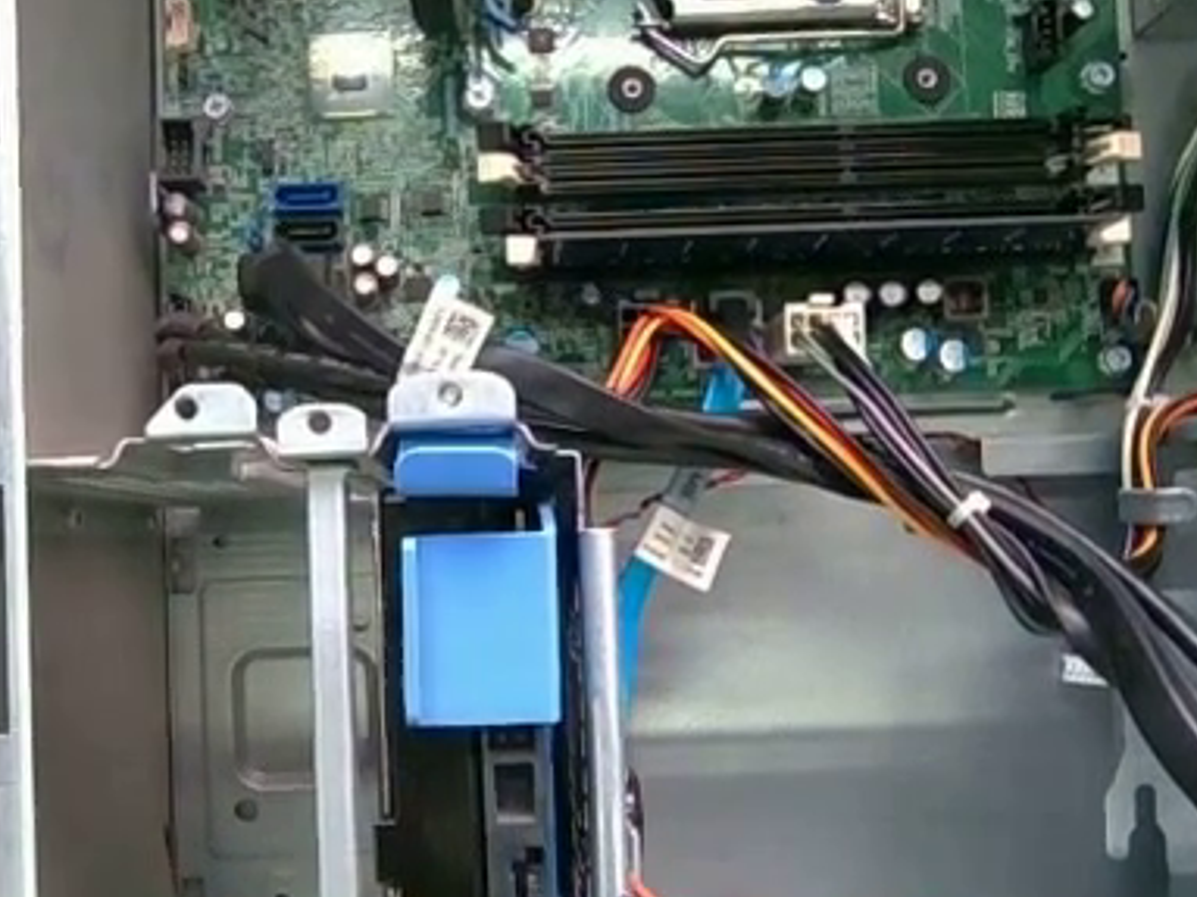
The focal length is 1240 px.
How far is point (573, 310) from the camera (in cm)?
31.1
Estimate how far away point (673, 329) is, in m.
0.28
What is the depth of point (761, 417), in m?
0.27
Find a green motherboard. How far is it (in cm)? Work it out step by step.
Pixel: (301, 73)
Endpoints: (160, 67), (1120, 67)
Size in the image = 1120 - 160 = 960 px
Physical size: about 24.6 cm
Distance from the camera = focal length * physical size / size in the image = 1240 * 24.6 / 960 = 31.8 cm
